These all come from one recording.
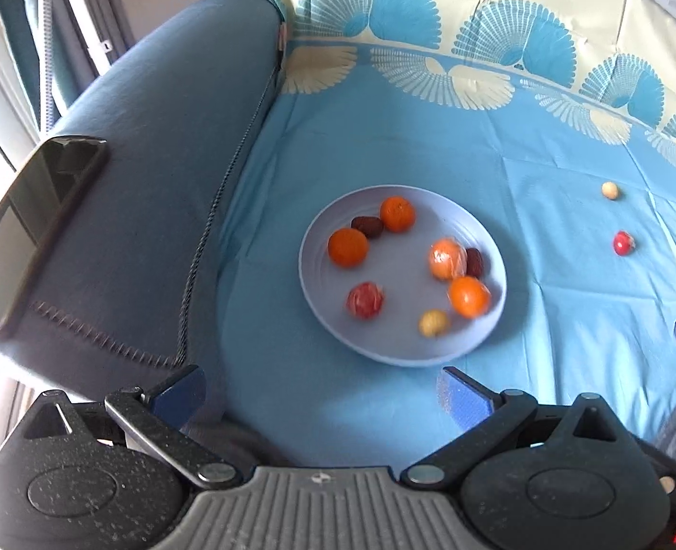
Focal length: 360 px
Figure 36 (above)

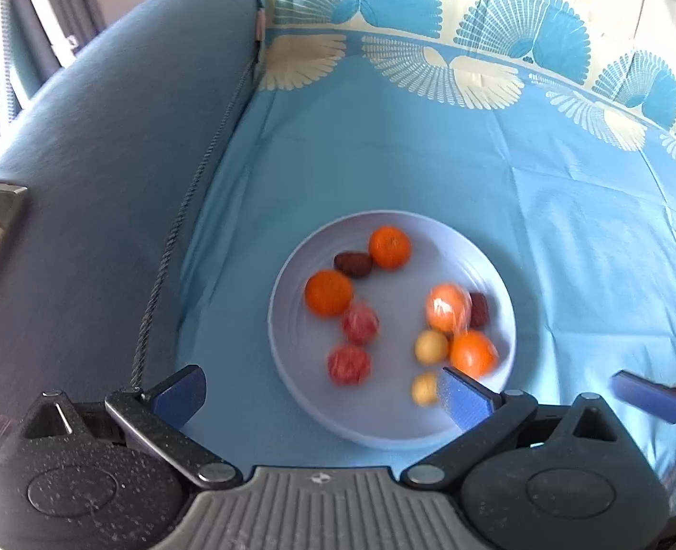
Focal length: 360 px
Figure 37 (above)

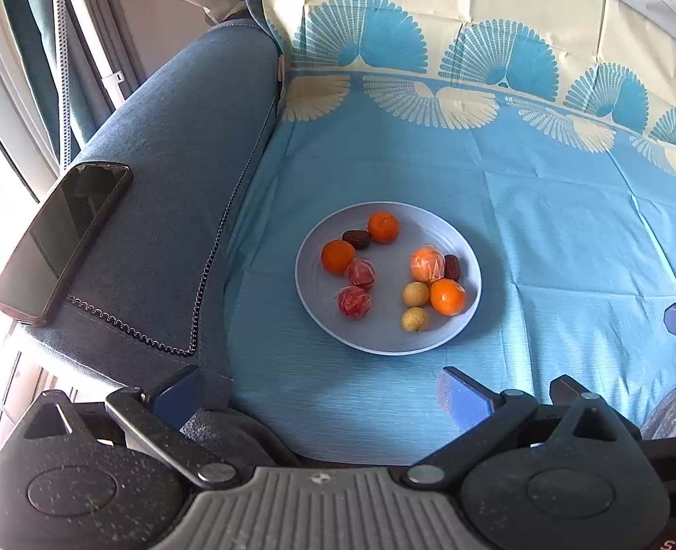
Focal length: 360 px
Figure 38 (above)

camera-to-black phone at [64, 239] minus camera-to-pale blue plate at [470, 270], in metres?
-0.152 m

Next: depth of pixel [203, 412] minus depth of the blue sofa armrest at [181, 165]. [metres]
-0.068 m

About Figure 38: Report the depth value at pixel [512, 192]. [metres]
0.478 m

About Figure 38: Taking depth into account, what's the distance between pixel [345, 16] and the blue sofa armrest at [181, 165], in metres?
0.465 m

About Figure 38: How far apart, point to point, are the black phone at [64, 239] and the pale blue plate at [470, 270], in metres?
0.396 m

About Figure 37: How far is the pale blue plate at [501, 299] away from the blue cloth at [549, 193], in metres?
0.196 m

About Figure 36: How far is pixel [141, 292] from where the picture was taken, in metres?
0.224 m

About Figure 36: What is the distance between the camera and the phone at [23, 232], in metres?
0.165 m

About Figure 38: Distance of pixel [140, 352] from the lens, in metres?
0.235 m

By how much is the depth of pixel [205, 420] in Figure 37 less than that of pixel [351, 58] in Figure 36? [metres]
0.324 m

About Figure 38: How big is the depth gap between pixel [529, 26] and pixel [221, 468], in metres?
0.451 m

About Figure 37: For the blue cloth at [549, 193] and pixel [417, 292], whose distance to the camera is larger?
the blue cloth at [549, 193]

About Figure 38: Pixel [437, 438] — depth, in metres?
0.294 m

